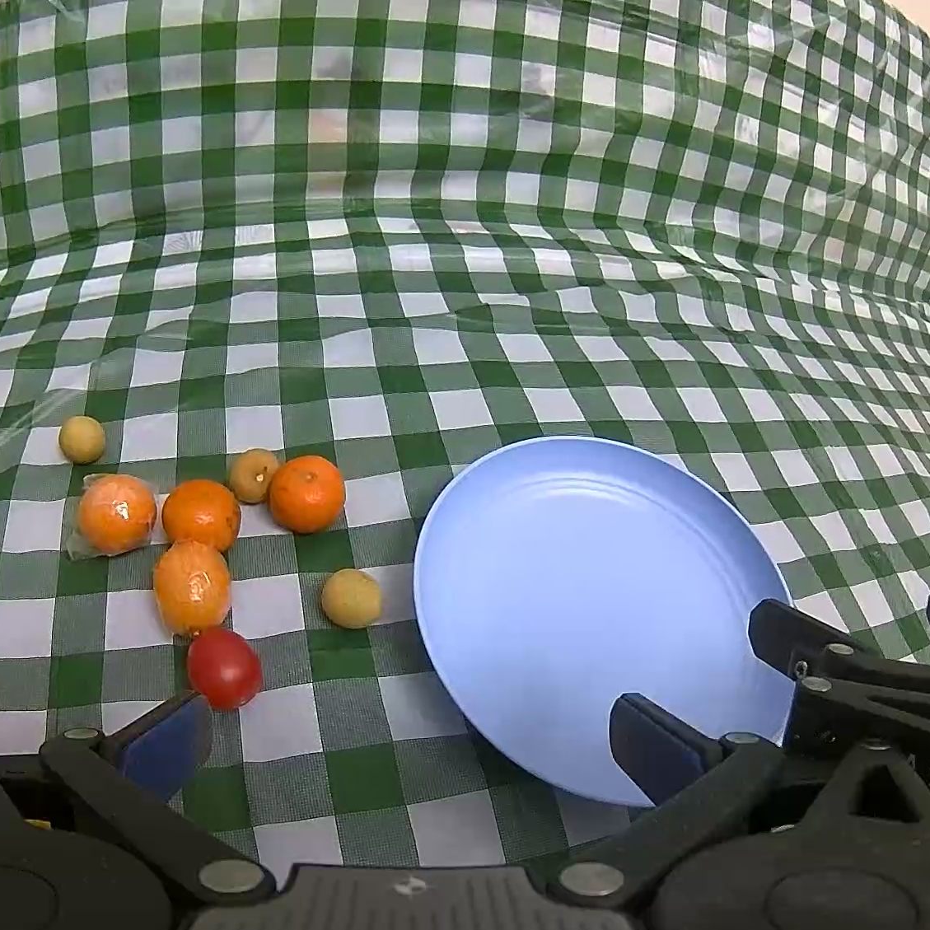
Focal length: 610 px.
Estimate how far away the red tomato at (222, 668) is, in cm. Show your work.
Physical size ~ 3.3 cm
Edges: (193, 639), (252, 698)
Size in pixels = sqrt((252 - 193)**2 + (698 - 639)**2) = 83 px
Depth = focal length * physical size / size in pixels = 610 * 3.3 / 83 = 24.3 cm
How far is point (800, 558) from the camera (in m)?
0.33
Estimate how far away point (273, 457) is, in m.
0.31
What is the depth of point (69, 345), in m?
0.35
